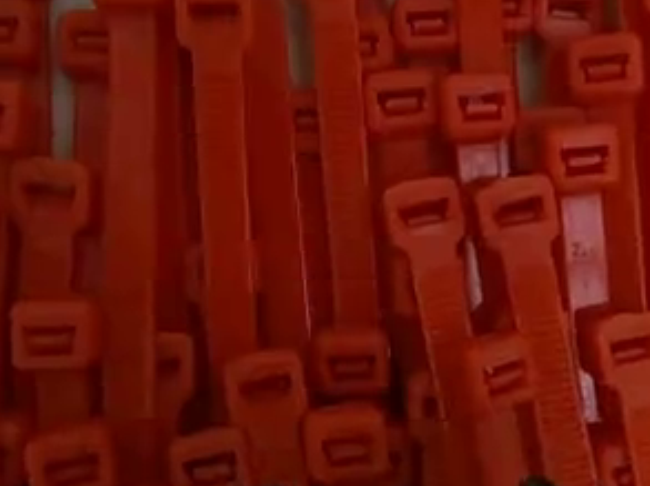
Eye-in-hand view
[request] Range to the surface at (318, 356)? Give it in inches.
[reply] 4.1
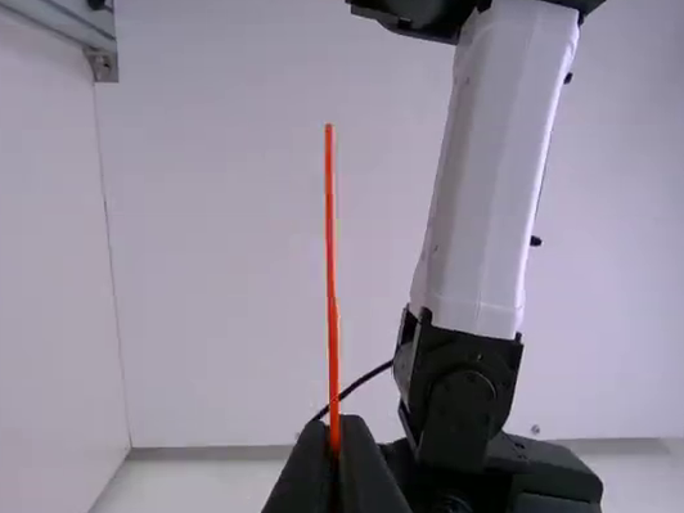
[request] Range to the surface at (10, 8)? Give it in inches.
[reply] 20.4
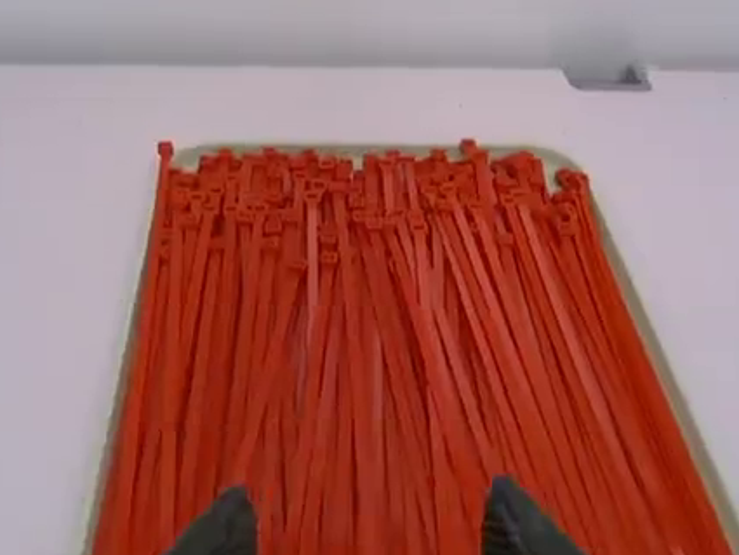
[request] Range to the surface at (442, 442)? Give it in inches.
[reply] 11.5
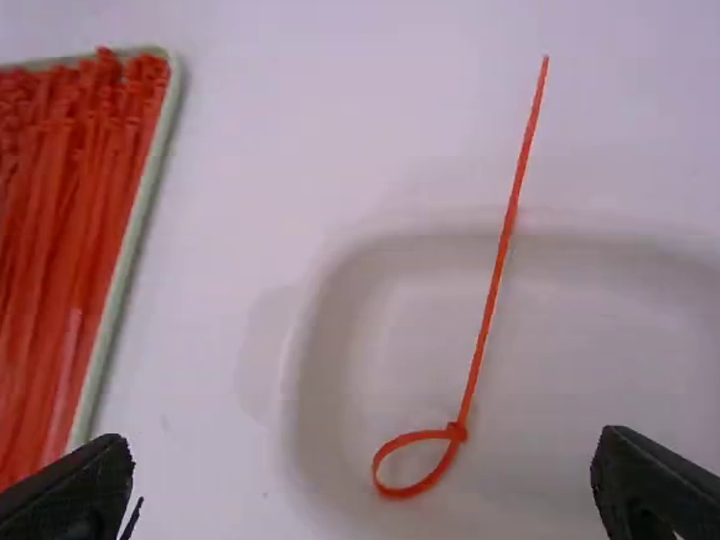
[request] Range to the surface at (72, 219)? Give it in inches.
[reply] 12.9
